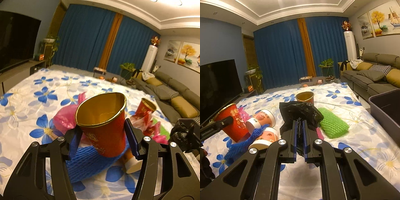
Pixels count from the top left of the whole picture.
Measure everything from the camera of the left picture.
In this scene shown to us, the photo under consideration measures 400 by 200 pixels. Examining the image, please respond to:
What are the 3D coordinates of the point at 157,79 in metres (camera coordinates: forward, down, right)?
(2.466, -0.644, 1.783)

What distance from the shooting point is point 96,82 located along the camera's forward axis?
568 mm

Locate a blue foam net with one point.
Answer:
(88,162)

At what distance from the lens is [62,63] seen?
300.6 centimetres

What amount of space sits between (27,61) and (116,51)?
8.936 ft

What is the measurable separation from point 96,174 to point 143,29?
3900 millimetres

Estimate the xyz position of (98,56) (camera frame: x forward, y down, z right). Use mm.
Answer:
(2972, -1491, -66)

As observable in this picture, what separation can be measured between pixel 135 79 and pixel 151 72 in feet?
3.85

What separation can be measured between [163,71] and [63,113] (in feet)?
10.75

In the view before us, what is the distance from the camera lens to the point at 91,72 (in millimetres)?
3095

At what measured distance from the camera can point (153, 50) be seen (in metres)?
2.56

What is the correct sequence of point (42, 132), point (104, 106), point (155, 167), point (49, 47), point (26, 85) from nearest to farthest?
point (155, 167)
point (104, 106)
point (42, 132)
point (26, 85)
point (49, 47)

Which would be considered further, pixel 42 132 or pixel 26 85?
pixel 26 85

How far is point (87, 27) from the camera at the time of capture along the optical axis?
7.932 ft

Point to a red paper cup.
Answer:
(103, 122)

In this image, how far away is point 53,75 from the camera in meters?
0.49

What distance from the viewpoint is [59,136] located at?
0.635 ft

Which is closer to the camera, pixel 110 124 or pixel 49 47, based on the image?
pixel 110 124

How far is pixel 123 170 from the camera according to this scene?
158mm
